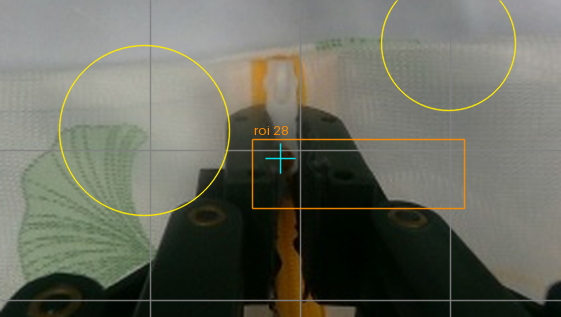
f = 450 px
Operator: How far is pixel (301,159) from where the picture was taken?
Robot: 9.2 cm
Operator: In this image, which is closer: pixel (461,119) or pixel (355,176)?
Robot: Pixel (355,176)
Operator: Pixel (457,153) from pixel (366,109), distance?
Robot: 2.5 cm
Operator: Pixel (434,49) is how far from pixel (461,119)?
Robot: 2.4 cm
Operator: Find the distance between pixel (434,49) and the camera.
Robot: 12.8 cm
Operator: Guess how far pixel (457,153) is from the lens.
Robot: 11.6 cm
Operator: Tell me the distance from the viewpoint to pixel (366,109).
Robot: 11.3 cm
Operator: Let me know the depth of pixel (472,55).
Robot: 13.0 cm
